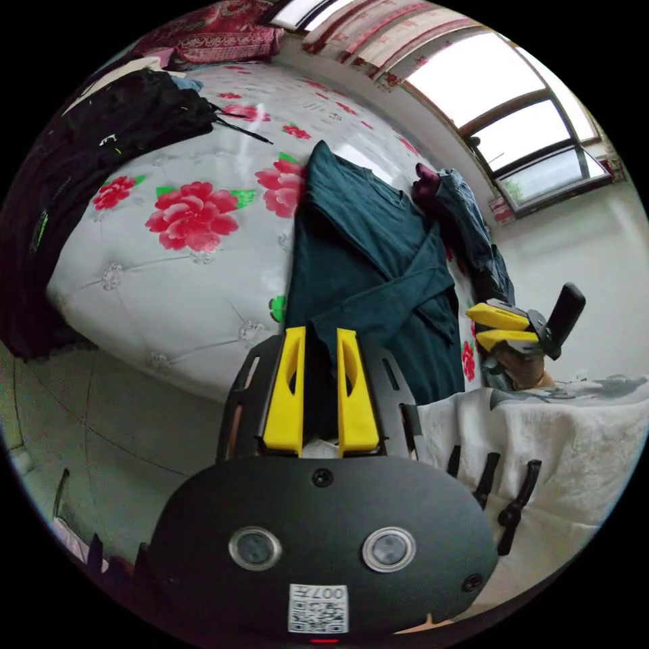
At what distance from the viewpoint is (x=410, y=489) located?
0.042 m

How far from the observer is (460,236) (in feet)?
1.900

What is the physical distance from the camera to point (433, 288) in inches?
17.20

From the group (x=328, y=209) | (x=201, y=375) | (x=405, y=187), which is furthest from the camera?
(x=405, y=187)

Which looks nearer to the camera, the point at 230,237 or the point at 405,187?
the point at 230,237

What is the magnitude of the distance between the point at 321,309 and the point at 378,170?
0.604 metres

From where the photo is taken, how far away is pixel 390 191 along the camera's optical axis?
47.4 cm

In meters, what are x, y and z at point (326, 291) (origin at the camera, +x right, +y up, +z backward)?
(-0.002, 0.055, -0.270)

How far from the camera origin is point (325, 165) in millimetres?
320

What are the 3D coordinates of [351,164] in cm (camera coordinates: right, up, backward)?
(6.7, 45.4, -40.4)

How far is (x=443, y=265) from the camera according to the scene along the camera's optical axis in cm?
49.7

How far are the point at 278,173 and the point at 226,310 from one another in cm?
28.9

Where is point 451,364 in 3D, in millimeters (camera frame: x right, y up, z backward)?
(331, -93, -438)

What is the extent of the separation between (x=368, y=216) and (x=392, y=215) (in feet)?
0.409

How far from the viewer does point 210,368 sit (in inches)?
7.38

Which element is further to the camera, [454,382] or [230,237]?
[454,382]

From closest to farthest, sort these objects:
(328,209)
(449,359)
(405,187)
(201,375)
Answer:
(201,375) < (328,209) < (449,359) < (405,187)

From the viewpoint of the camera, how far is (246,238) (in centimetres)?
23.3

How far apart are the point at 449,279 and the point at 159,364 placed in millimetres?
670

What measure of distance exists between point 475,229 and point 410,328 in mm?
553

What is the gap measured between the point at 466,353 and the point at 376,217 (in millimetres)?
509

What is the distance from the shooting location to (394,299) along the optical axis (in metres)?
0.333

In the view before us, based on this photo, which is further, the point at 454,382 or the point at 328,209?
the point at 454,382
